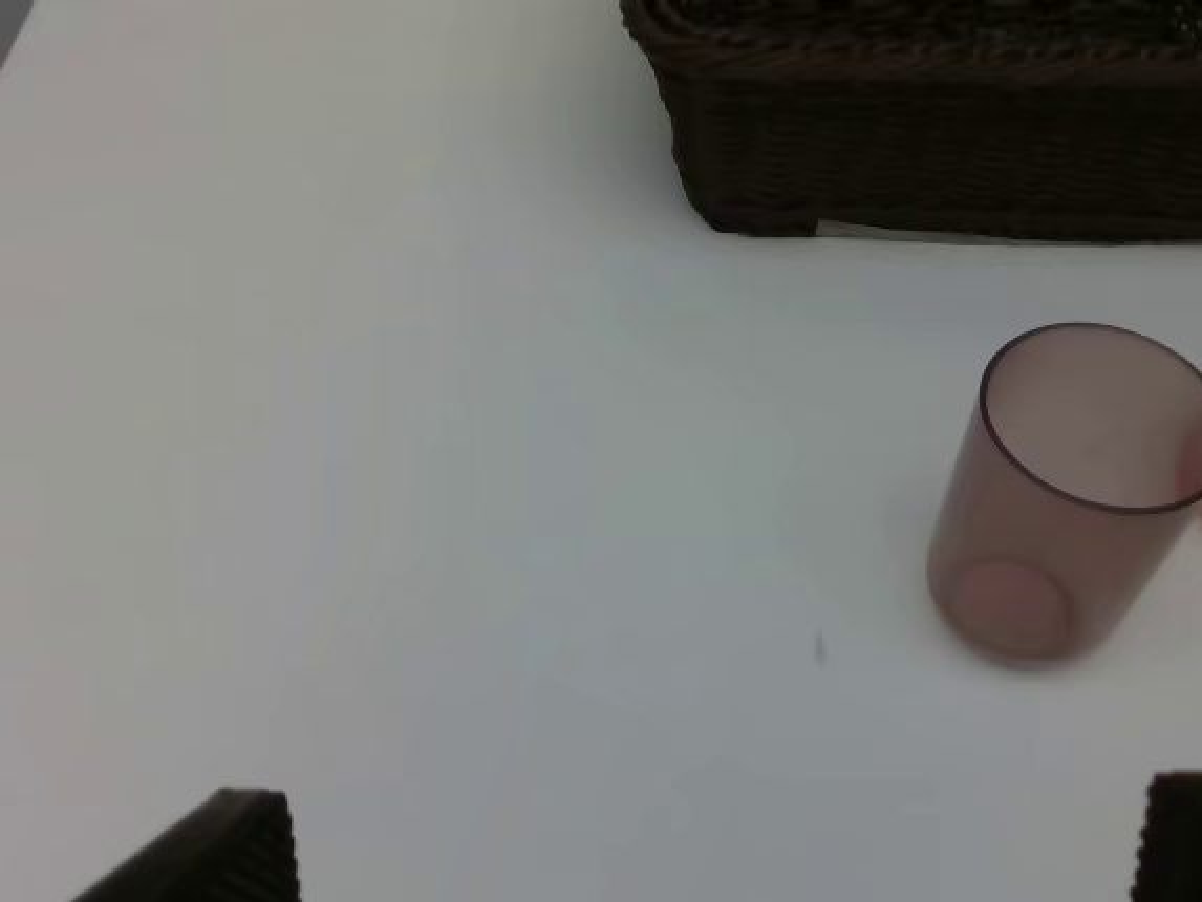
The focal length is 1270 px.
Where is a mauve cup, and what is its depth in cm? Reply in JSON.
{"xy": [1098, 439], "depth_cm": 41.2}
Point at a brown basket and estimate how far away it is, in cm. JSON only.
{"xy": [1056, 120], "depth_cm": 49.0}
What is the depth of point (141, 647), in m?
0.426
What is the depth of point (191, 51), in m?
0.631
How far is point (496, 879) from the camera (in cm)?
38.2
